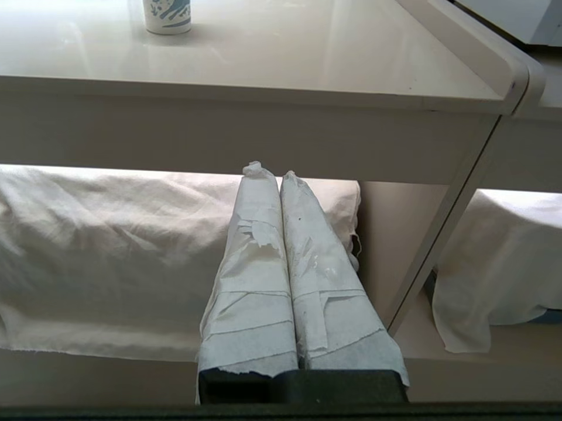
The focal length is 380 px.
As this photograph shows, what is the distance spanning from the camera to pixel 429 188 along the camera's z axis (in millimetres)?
484

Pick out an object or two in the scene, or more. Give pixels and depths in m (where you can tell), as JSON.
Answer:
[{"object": "draped cloth", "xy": [104, 258], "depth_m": 0.638}, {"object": "cup", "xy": [167, 15]}]

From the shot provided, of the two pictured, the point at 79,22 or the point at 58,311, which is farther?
the point at 58,311

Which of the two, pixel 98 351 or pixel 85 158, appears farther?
pixel 98 351

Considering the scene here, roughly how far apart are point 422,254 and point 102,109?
42.4 cm

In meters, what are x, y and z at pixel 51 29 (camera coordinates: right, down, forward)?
(-0.264, -0.209, 0.413)

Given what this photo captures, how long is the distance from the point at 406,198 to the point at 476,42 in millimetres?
212

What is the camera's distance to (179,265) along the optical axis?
641mm

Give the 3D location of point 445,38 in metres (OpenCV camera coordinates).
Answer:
(0.194, -0.204, 0.466)

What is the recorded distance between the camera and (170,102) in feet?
1.135

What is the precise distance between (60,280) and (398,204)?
0.593 m

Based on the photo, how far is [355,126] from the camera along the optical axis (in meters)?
0.375

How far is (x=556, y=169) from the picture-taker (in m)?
0.426

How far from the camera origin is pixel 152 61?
363 millimetres

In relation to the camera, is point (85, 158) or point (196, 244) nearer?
point (85, 158)

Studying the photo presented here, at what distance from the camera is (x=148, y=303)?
664mm

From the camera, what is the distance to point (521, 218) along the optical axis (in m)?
0.651

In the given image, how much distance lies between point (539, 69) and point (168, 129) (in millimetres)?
342
